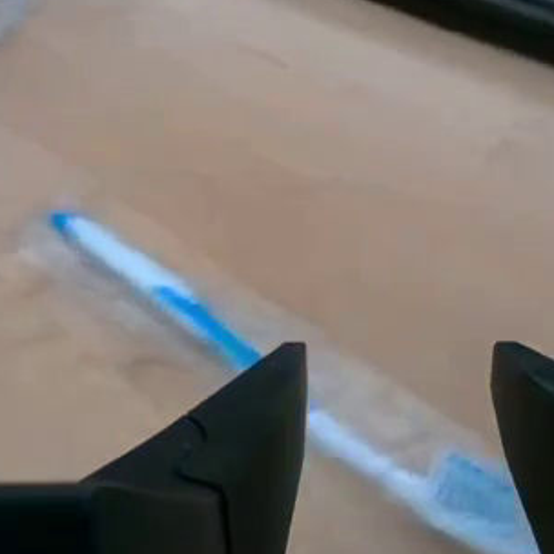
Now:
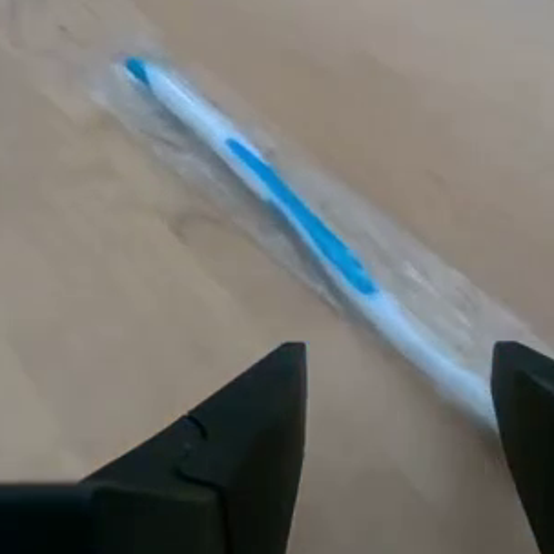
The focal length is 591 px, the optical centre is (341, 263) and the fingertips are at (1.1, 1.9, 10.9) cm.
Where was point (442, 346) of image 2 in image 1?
[377, 446]
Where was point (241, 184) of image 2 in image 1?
[175, 325]
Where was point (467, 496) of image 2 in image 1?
out of view
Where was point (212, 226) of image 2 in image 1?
[159, 368]
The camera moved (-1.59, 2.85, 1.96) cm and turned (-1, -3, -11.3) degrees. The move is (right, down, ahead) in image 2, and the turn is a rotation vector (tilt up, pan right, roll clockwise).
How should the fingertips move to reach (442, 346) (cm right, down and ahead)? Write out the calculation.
In image 1: (377, 446)
Lens distortion: small
With the camera's turn undone = (377, 446) rotated by (1, 3, 11.3) degrees = (372, 442)
Parallax in y = 442 - 346 = 96 px
Pixels from centre = 442 - 263 = 179 px
Depth = (focal length * move down - pixels from centre * move ahead) / parallax = (591 * 2.85 - 179 * 1.96) / 96 = (1684.35 - 350.84) / 96 = 1333.51 / 96 = 13.9 cm
Right of the camera = (x - centre x) * depth / focal length = (442 - 341) * 13.9 / 591 = 2.4 cm
Down from the camera = (y - centre y) * depth / focal length = (346 - 263) * 13.9 / 591 = 2.0 cm
From the fingertips = (right, down, depth) - fingertips = (2.4, 2.0, 13.9) - (1.1, 1.9, 10.9) = (1.3, 0.1, 3.0) cm
Would the fingertips close on that exact spot? no
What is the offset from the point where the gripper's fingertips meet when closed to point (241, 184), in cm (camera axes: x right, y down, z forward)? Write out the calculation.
In image 1: (175, 325)
Lens distortion: small
With the camera's turn undone = (175, 325) rotated by (1, 3, 11.3) degrees = (200, 284)
Parallax in y = 284 - 184 = 100 px
Pixels from centre = 284 - 263 = 21 px
Depth = (focal length * move down - pixels from centre * move ahead) / parallax = (591 * 2.85 - 21 * 1.96) / 100 = (1684.35 - 41.16) / 100 = 1643.19 / 100 = 16.4 cm
Right of the camera = (x - centre x) * depth / focal length = (241 - 341) * 16.4 / 591 = -2.8 cm
Down from the camera = (y - centre y) * depth / focal length = (184 - 263) * 16.4 / 591 = -2.2 cm
From the fingertips = (right, down, depth) - fingertips = (-2.8, -2.2, 16.4) - (1.1, 1.9, 10.9) = (-3.9, -4.1, 5.5) cm
Would the fingertips close on that exact spot? no
